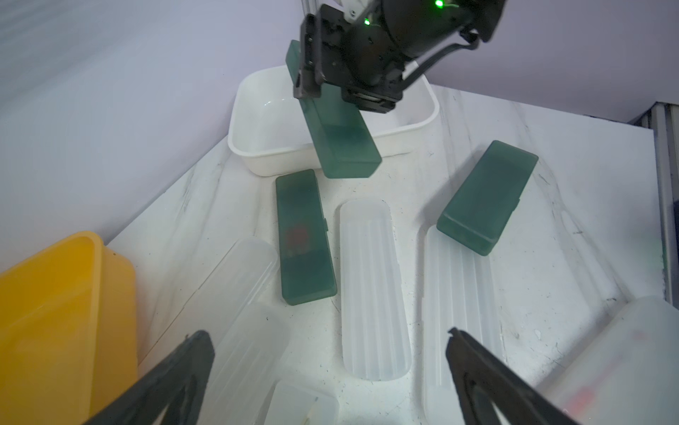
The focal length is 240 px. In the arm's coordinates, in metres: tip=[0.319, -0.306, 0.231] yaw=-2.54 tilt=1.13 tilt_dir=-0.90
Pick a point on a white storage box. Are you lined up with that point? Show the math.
White storage box: pixel (257, 154)
Where the gripper would land if lowered vertically: (362, 382)
Gap right in the image: about -0.144 m
Gap up in the image: about 0.282 m
Image right, in the arm's axes = (cos(yaw), sin(yaw)) = (cos(-2.54), sin(-2.54)) = (-0.824, -0.566)
Image up, in the arm's axes = (-sin(yaw), cos(yaw)) = (0.566, -0.824)
Move = gap right * image right + gap up * image up = -0.144 * (-0.824, -0.566) + 0.282 * (0.566, -0.824) = (0.278, -0.151) m
Goal = tip + move = (0.319, -0.306) + (0.278, -0.151) = (0.597, -0.457) m
Distance to move = sqrt(0.278^2 + (-0.151)^2) = 0.316 m
Lined up (within 0.02 m)? 0.316 >= 0.02, so no
